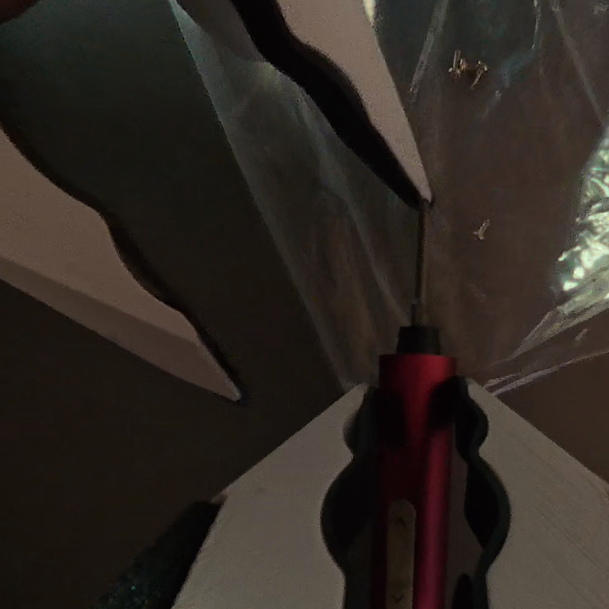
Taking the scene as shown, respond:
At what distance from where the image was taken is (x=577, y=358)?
0.140 meters

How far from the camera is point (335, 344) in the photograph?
0.549ft

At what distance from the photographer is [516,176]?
15.5 centimetres

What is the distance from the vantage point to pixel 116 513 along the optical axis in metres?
0.186

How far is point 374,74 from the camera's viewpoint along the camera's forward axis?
13.8 cm

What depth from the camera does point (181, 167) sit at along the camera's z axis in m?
0.197

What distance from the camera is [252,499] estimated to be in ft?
0.306

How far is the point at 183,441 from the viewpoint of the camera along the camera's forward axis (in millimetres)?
181
